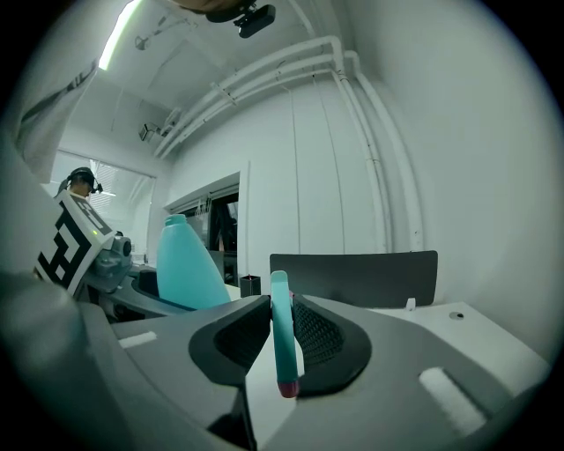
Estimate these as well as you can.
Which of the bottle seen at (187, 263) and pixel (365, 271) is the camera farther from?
pixel (365, 271)
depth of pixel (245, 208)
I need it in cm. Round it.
108
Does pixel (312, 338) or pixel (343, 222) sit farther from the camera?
pixel (343, 222)
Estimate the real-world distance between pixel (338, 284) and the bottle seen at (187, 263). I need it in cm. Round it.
58
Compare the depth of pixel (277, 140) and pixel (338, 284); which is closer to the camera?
pixel (338, 284)
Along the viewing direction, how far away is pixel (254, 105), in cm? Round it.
122
